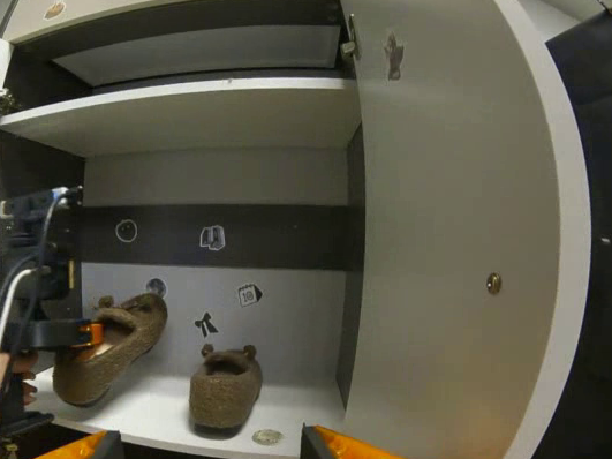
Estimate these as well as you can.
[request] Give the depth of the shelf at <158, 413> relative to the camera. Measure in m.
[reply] Estimated at 0.393 metres.
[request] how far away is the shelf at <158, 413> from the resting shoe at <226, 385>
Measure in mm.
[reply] That's roughly 114 millimetres.
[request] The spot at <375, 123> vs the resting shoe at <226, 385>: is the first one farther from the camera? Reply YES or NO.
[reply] NO
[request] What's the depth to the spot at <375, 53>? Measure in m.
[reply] Close to 0.284 metres.
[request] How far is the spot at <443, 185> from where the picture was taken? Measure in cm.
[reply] About 18.3 centimetres from the camera.
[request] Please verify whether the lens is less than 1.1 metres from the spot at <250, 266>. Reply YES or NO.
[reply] YES
